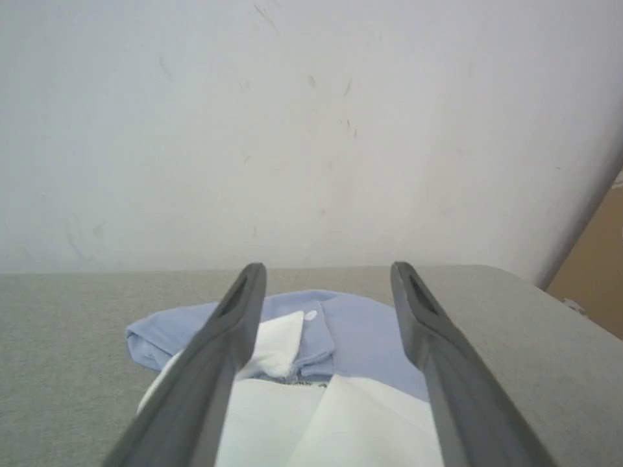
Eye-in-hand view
> Estimate the distance from the camera to pixel (582, 416).
around 282 mm
> Please tell me the depth of pixel (494, 44) as seen from the camera.
around 552 mm
> At what distance from the camera does pixel (577, 374) appear?
around 334 mm
> Pixel (551, 246) — depth?
around 992 mm
> distance from camera to pixel (359, 235)?
around 678 mm
> Is pixel (260, 421) less than 500 mm away from where the picture was taken? (Y/N)
Y
> Please tell me the depth of pixel (200, 198) as seen from the camera.
around 528 mm
